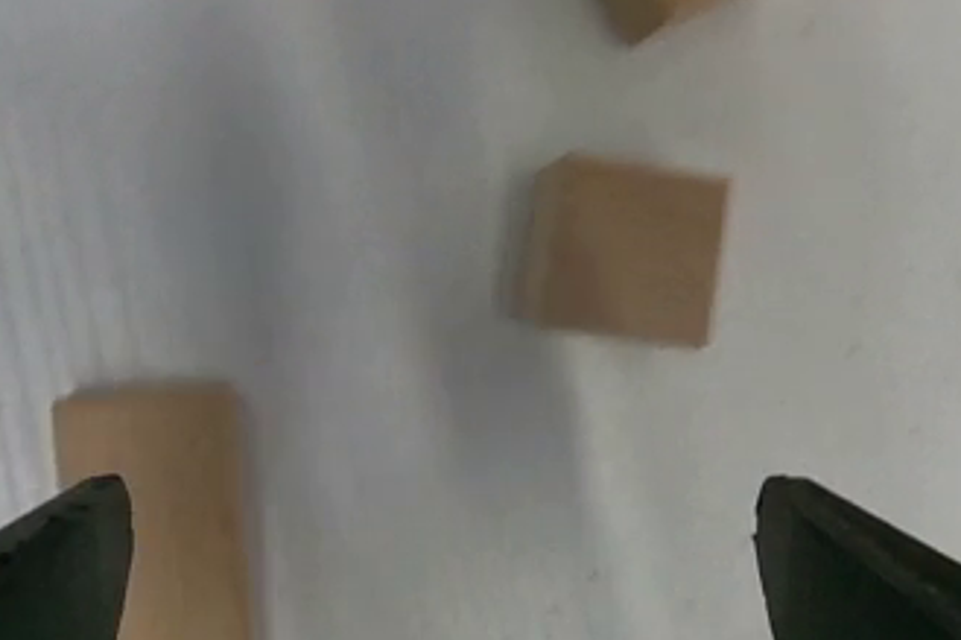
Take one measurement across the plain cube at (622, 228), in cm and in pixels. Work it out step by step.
True size ≈ 2.9 cm
Edges: (606, 335), (632, 165)
Size in pixels = √((632 - 606)² + (335 - 165)²) = 172 px
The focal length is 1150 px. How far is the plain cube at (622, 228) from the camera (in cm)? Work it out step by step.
Depth = focal length × true size / size in pixels = 1150 × 2.9 / 172 = 19.4 cm
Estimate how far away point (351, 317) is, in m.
0.219
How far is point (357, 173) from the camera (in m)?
0.218
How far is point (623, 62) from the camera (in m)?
0.223
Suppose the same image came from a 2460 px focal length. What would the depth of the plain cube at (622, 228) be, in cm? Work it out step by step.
Depth = focal length × true size / size in pixels = 2460 × 2.9 / 172 = 41.5 cm
